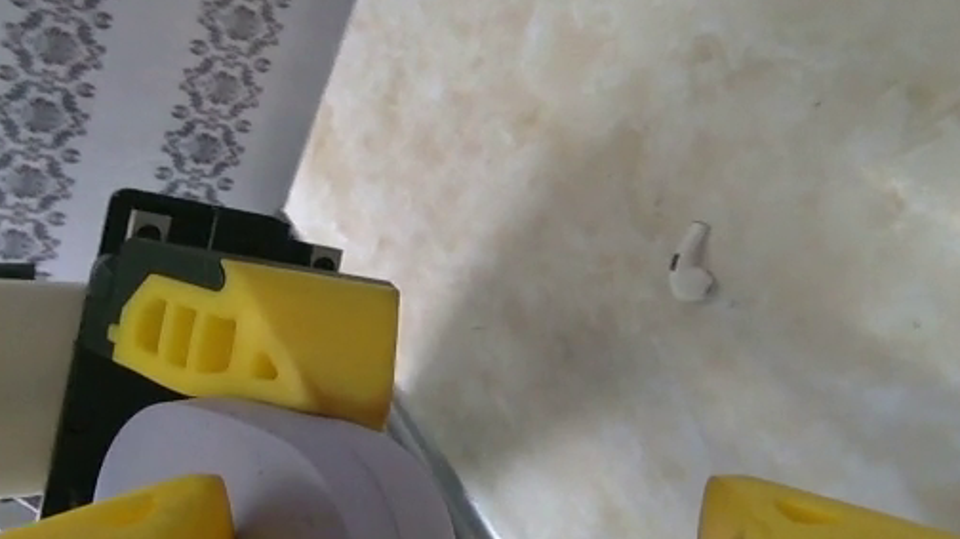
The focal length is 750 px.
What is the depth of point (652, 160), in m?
0.34
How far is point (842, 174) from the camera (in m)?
0.27
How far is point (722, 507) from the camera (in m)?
0.09
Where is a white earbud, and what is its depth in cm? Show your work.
Location: (694, 280)
Endpoints: (691, 223), (691, 301)
Size in the image = 301 − 223 = 78 px
Physical size ≈ 3.3 cm
Distance from the camera = focal length × physical size ÷ size in the image = 750 × 3.3 ÷ 78 = 31.7 cm
